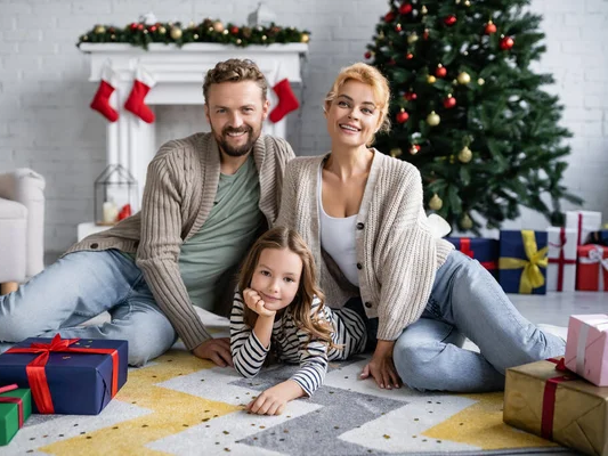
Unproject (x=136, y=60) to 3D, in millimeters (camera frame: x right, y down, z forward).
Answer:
(-968, -965, 4180)

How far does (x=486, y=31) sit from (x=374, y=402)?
226cm

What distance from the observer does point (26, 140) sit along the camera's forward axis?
462 cm

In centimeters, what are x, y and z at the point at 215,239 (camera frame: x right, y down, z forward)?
(-27, 4, 222)

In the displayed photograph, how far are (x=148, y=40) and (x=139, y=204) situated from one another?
0.97 m

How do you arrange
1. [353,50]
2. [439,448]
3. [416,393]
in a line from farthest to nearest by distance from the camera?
[353,50] → [416,393] → [439,448]

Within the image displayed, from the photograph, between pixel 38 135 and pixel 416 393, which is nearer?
pixel 416 393

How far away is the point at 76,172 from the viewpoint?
4.63 meters

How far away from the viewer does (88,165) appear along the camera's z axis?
4628mm

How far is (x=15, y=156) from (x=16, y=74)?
0.52 metres

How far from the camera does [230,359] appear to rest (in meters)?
2.03

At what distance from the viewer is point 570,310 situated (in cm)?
304

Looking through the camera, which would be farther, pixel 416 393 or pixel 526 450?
pixel 416 393

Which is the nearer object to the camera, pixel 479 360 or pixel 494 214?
pixel 479 360

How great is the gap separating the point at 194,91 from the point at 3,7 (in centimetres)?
140

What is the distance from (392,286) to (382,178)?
1.00 ft

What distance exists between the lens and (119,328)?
2007 mm

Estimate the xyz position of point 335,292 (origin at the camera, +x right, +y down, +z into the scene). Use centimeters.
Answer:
(9, 18, 207)

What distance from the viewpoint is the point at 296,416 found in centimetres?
164

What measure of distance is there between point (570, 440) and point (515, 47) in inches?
96.6

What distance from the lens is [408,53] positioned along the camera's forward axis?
3.52 m

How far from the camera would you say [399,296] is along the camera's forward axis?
6.21 feet

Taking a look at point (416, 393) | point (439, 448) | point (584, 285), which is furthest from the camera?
point (584, 285)
